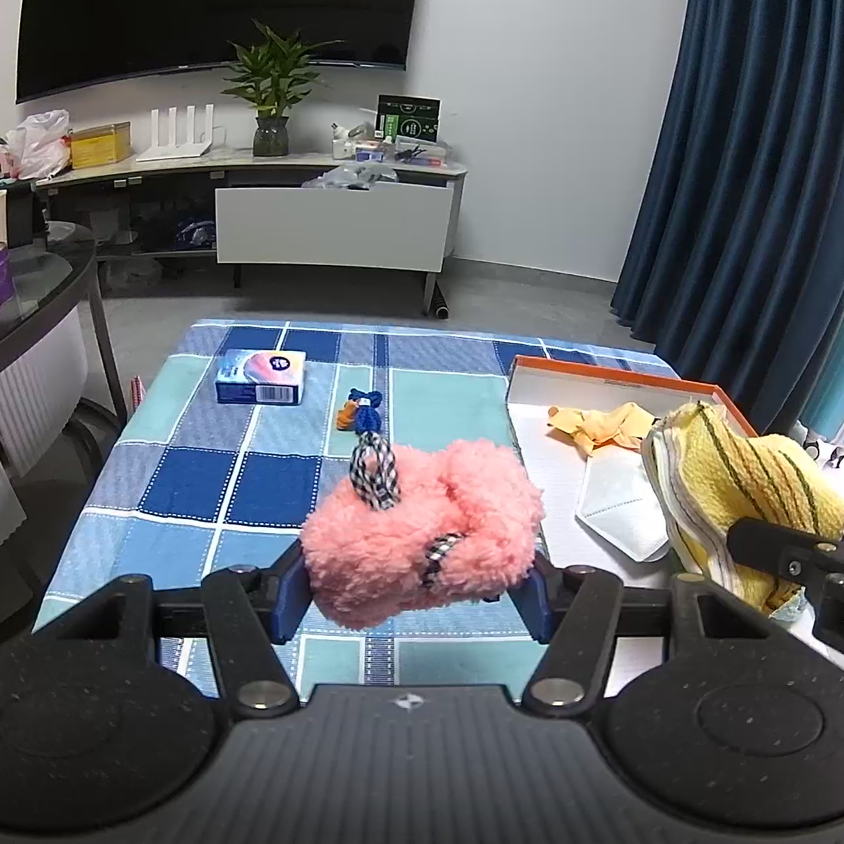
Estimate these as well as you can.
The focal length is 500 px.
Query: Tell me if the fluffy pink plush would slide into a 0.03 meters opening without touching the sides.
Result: No
